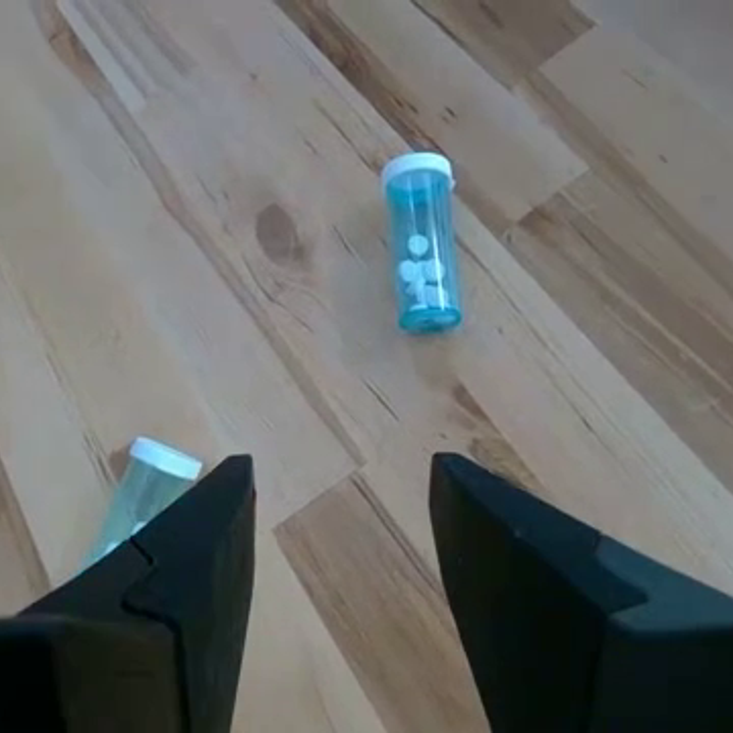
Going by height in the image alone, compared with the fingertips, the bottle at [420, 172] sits higher.
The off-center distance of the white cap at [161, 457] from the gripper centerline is 2.3 inches to the left.
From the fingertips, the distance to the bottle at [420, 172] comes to 6.4 inches.
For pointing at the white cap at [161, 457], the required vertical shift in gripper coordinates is down.
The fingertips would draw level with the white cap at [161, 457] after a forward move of 4.5 inches.
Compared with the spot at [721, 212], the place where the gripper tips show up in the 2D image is lower.
